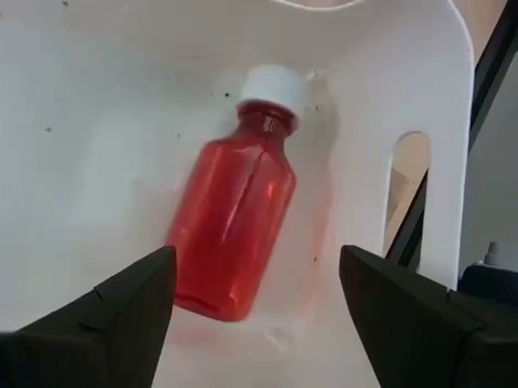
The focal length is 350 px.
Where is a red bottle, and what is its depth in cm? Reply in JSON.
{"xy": [241, 183], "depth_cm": 14.0}
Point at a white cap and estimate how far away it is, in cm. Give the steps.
Location: (274, 85)
Edge pixels: (245, 79), (307, 96)
Span in pixels = √((307 − 245)² + (96 − 79)²) = 64 px
Physical span ≈ 3.0 cm
Depth = focal length × physical span / span in pixels = 350 × 3.0 / 64 = 16.4 cm
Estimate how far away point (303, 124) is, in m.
0.17
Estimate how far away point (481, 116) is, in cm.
19.4
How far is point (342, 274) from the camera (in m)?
0.10
